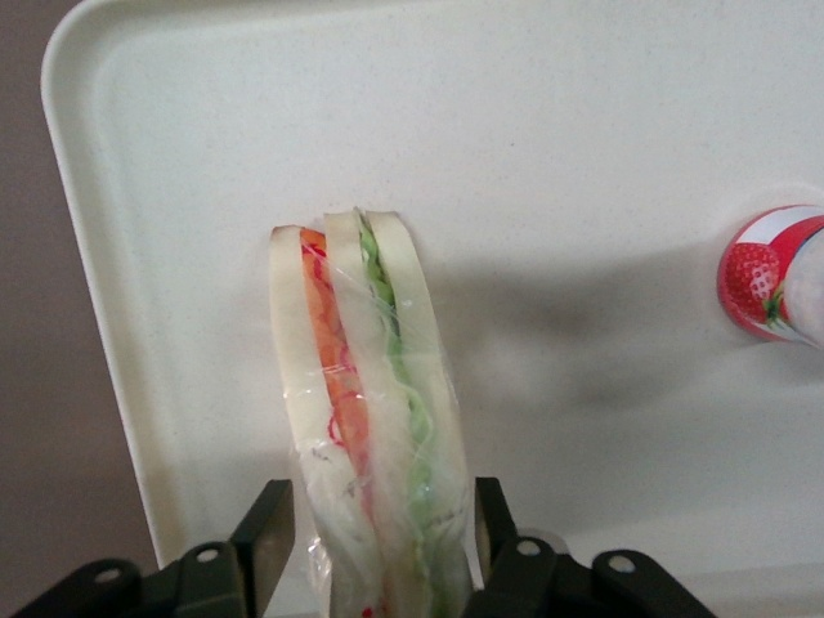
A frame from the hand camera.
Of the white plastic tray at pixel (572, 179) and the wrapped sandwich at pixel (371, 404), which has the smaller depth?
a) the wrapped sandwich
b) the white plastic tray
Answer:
a
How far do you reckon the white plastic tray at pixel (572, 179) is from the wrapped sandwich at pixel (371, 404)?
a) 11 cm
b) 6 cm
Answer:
a
